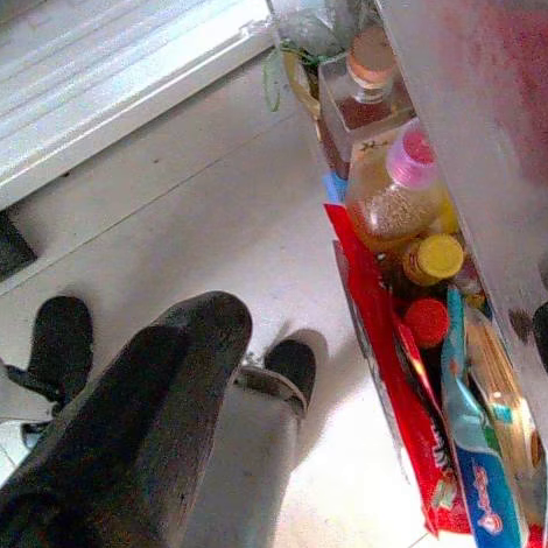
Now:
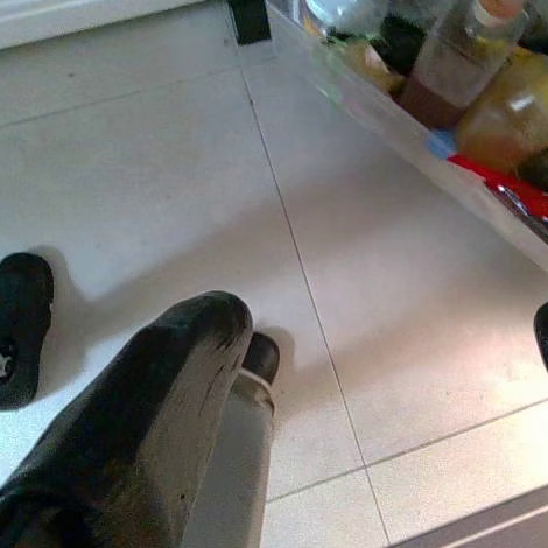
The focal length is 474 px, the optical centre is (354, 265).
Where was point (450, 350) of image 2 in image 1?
out of view
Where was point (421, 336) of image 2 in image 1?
out of view
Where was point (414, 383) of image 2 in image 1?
out of view
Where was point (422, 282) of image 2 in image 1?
out of view
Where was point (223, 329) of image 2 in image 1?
on the gripper
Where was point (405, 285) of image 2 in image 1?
out of view
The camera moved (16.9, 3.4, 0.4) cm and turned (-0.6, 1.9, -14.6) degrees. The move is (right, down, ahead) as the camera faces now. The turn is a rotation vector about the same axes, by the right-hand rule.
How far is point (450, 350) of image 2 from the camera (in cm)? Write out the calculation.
In image 1: out of view, so can't triangulate
Depth by eye ≈ 63.7 cm
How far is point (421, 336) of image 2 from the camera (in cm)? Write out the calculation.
In image 1: out of view, so can't triangulate
Depth by eye ≈ 63.6 cm
